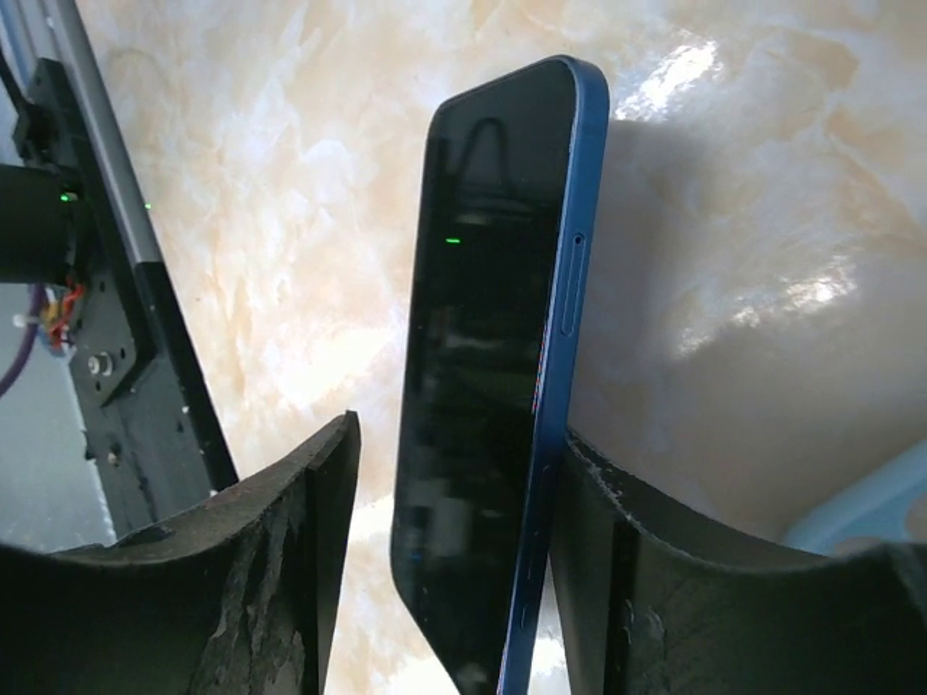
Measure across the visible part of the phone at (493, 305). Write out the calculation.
Physical span: about 14.6 cm
Opposite edges: (445, 668), (526, 68)
Span in pixels = sqrt((526 - 445)^2 + (668 - 68)^2) = 605 px
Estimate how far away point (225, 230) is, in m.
0.241
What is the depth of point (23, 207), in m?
0.282
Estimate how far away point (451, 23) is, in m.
0.161
